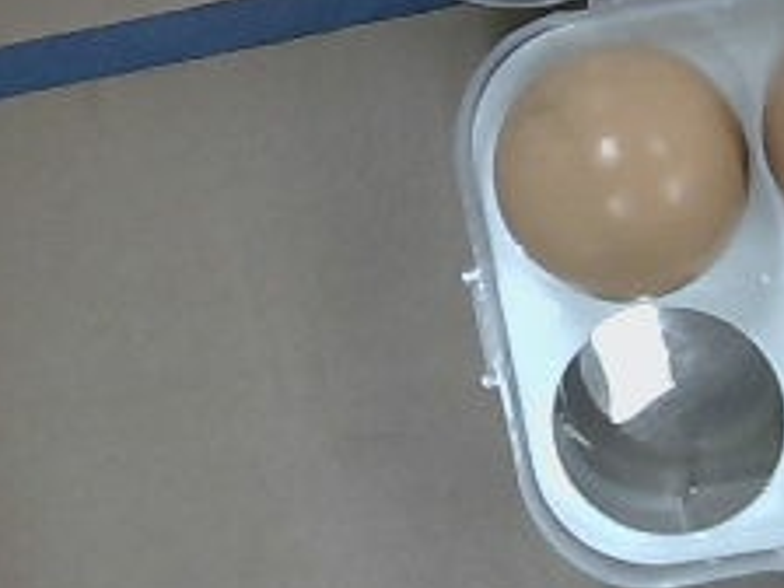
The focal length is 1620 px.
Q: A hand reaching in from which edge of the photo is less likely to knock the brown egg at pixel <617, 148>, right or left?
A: Left.
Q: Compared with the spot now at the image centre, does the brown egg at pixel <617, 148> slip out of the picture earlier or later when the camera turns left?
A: Earlier.
